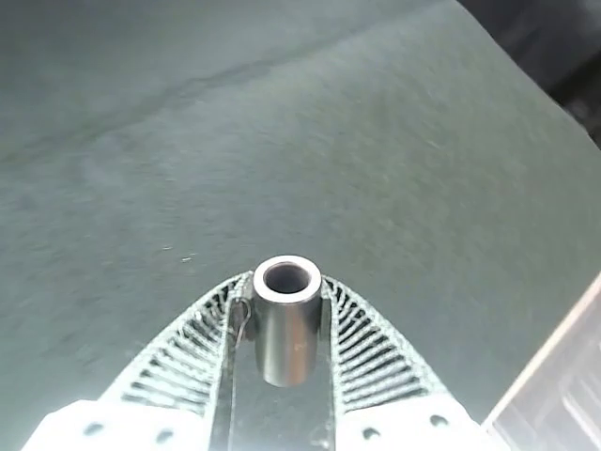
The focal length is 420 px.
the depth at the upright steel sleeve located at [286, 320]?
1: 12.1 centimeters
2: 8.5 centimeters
1
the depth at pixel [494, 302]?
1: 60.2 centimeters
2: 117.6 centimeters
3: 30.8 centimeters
3
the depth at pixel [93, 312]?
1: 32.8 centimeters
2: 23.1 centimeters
2
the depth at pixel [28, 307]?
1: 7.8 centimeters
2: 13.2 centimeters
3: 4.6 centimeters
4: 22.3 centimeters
4
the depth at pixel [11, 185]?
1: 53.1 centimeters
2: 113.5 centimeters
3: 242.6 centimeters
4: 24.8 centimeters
4
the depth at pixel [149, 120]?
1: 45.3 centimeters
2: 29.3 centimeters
2
